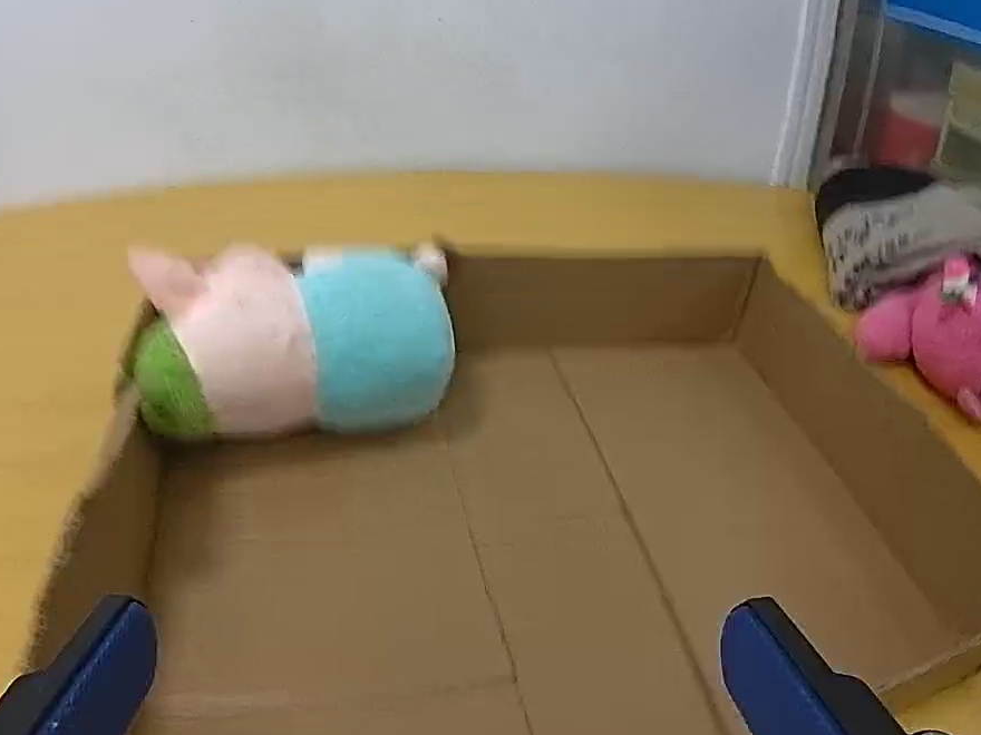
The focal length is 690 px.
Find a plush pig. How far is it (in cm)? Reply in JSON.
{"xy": [254, 343], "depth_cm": 33.1}
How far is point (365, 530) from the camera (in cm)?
34.8
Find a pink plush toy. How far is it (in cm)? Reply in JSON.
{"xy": [965, 329], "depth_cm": 44.8}
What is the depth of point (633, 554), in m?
0.343
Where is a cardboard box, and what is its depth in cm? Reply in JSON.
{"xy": [452, 630], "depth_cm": 30.0}
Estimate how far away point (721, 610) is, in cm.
31.2
